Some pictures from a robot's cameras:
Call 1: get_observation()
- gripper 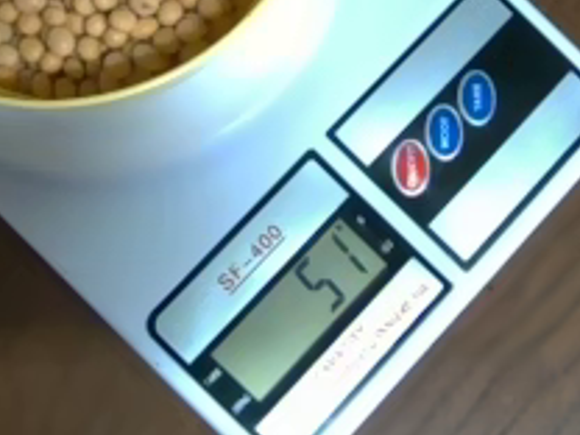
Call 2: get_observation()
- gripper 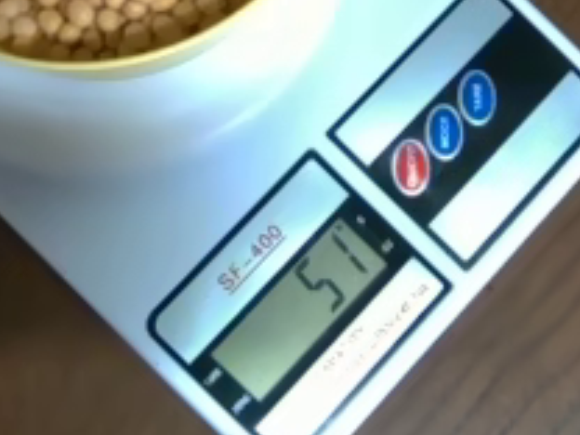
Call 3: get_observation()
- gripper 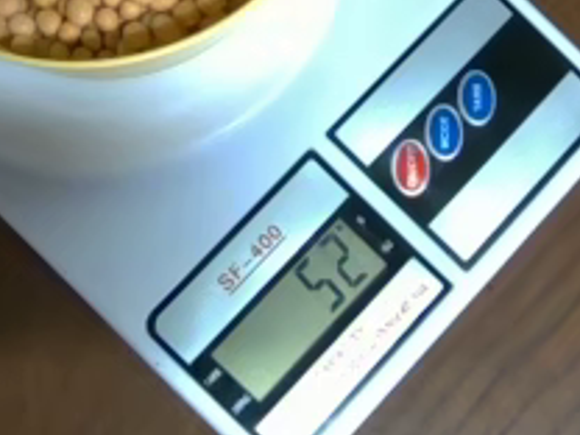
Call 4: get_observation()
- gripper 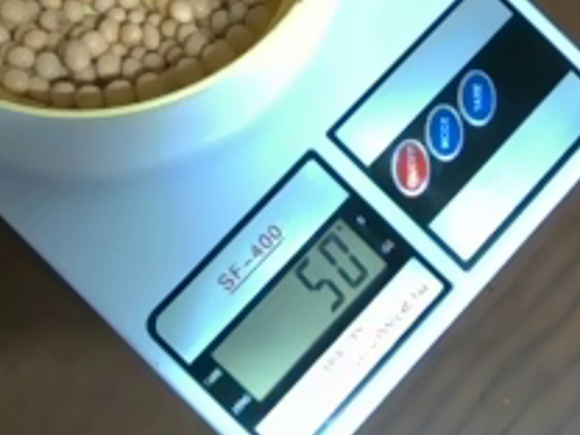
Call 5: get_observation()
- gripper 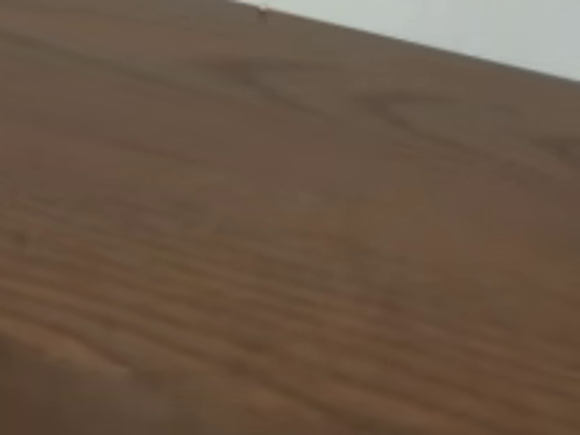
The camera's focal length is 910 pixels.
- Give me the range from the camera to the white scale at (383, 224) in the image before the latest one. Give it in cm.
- about 25.9 cm
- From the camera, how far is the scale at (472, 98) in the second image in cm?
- about 26.6 cm
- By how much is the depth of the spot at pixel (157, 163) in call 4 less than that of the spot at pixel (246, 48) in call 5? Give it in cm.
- 29.6 cm
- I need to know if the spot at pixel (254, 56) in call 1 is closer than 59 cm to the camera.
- yes
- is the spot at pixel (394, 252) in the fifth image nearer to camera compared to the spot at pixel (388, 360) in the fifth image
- no
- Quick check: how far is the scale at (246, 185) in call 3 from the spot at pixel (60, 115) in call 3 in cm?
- about 5.5 cm
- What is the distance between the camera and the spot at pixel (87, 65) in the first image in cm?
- about 23.6 cm
